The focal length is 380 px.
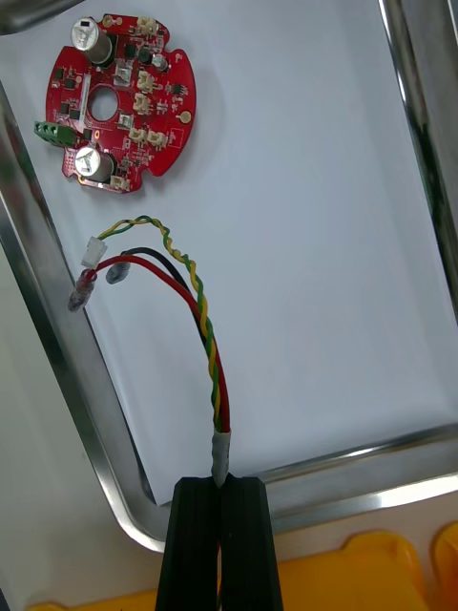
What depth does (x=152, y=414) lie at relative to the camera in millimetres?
242

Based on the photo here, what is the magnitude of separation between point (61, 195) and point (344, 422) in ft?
0.73

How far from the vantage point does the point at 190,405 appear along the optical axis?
0.24 meters

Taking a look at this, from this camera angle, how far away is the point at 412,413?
0.23m

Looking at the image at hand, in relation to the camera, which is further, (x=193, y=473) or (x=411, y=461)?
(x=193, y=473)

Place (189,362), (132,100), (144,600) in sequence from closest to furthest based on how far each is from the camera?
(132,100) → (189,362) → (144,600)

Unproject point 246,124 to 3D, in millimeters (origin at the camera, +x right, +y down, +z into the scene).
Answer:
(14, -101, 210)

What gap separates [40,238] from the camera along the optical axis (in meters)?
0.21

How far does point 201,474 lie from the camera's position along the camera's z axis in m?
0.25

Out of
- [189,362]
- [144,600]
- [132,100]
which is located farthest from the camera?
[144,600]

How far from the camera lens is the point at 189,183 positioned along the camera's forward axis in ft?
0.71

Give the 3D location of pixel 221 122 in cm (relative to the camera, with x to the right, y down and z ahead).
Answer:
(0.1, -10.3, 21.1)

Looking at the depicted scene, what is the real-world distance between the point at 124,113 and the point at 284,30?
0.10 m

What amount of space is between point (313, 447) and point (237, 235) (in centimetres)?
14.3

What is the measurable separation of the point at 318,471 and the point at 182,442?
8.8 cm

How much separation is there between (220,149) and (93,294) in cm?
11.5

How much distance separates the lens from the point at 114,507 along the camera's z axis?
0.740ft

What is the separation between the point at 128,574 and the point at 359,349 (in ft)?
0.75

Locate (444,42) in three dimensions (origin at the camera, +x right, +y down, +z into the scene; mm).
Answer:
(107, -126, 179)

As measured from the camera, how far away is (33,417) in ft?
0.83

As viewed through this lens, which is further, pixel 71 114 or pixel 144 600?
pixel 144 600

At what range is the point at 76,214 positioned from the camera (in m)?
0.23
